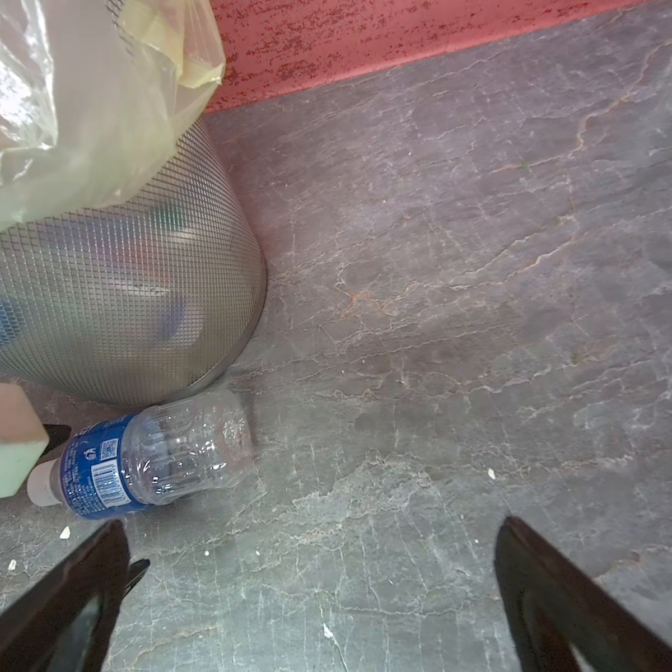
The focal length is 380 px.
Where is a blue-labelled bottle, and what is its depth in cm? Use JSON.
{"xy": [168, 451], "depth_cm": 24.6}
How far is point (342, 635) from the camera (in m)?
0.231
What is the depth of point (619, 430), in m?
0.241
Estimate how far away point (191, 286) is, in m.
0.263
